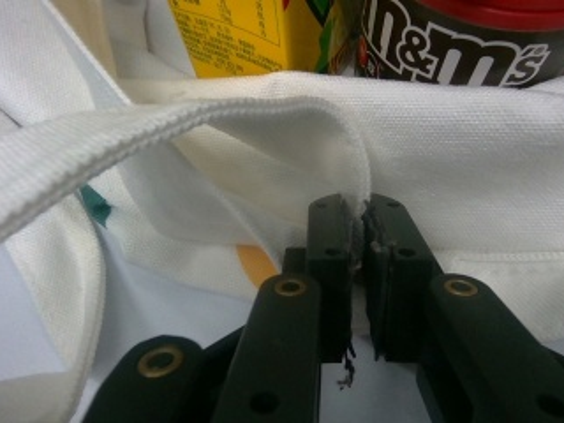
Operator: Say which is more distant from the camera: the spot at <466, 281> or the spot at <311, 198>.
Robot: the spot at <311, 198>
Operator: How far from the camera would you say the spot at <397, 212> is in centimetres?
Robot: 8.5 cm
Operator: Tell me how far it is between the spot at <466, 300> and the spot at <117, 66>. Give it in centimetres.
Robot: 13.0 cm
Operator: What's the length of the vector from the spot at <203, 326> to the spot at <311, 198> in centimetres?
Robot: 5.3 cm
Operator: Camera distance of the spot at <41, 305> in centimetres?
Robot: 12.3 cm
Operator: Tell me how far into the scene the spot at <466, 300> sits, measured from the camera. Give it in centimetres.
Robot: 6.2 cm
